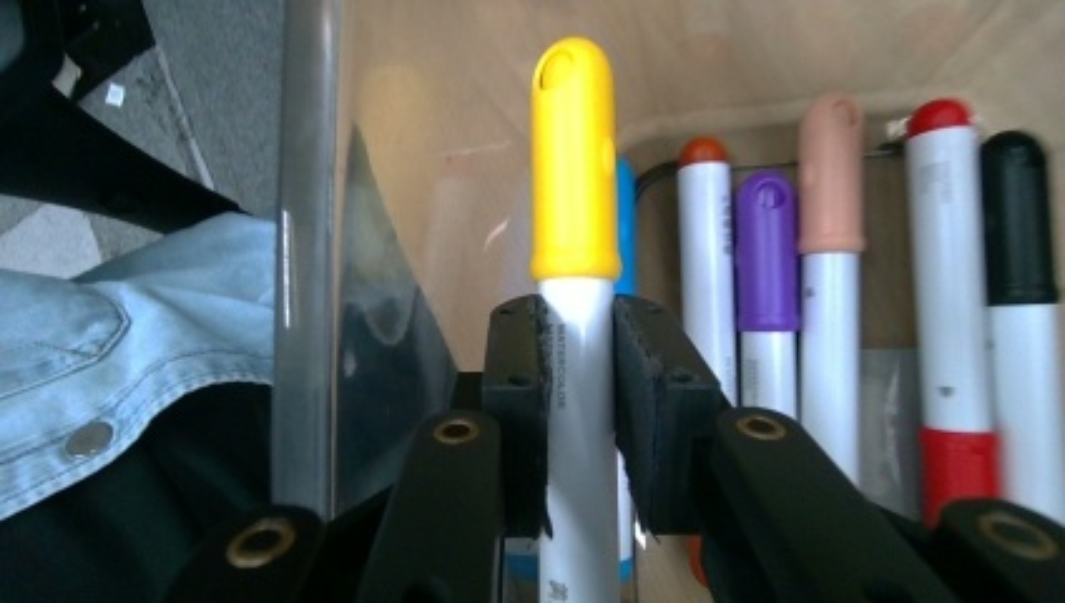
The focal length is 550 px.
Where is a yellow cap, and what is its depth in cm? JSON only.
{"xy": [573, 184], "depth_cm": 10.8}
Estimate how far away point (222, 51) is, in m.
1.04
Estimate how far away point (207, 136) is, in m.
1.04
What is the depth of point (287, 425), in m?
0.07
